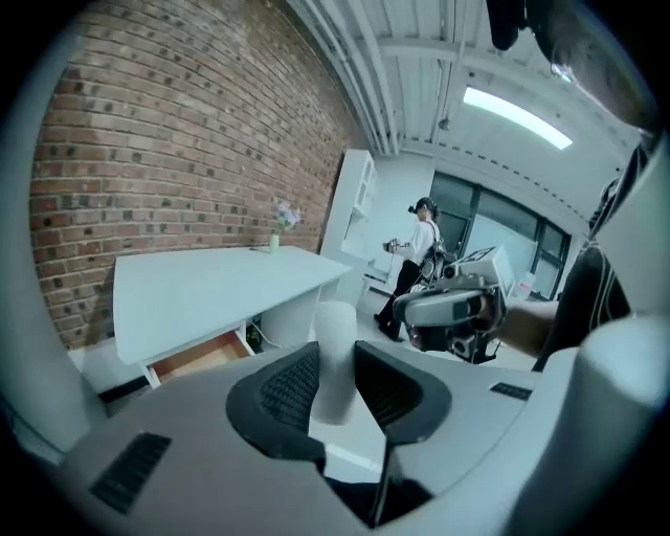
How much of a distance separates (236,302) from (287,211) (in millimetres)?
696

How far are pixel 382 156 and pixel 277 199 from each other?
2.698 m

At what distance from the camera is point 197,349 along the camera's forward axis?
375mm

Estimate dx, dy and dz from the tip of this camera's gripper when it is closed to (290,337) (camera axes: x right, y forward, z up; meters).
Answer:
(-0.356, 1.055, -0.504)

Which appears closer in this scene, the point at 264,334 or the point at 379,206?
the point at 264,334

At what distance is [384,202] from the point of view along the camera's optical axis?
2.837 meters

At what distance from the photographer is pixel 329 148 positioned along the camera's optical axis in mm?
1501

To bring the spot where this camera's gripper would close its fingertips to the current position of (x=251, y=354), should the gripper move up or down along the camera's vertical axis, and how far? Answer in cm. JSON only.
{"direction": "down", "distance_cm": 24.4}

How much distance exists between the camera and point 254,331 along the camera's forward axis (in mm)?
1232

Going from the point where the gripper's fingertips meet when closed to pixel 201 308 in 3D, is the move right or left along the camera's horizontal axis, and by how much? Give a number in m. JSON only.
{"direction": "left", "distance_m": 0.384}

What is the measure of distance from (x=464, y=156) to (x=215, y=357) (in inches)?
164.39

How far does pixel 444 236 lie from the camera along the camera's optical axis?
2.859 metres

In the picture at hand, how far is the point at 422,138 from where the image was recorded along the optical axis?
2315 mm

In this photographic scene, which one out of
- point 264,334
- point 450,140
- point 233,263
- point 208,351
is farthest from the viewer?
point 450,140

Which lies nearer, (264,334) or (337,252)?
(264,334)

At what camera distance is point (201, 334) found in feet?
0.944

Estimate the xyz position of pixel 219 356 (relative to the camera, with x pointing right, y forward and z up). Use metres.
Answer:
(-0.425, 0.461, -0.330)

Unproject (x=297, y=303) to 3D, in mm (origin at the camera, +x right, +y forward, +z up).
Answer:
(-260, 1087, -254)

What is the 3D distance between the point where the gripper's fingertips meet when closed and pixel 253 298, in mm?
485

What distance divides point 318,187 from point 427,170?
235.9cm

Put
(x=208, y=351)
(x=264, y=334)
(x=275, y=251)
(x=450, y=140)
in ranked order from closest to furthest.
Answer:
(x=208, y=351) → (x=275, y=251) → (x=264, y=334) → (x=450, y=140)

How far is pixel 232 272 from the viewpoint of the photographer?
0.637 meters

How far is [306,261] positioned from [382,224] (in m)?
2.217

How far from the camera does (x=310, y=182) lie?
147.4cm

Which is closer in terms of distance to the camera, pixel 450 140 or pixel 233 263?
pixel 233 263

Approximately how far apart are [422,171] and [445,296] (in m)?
3.409

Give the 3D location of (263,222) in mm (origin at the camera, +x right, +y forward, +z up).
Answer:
(-553, 1141, 349)
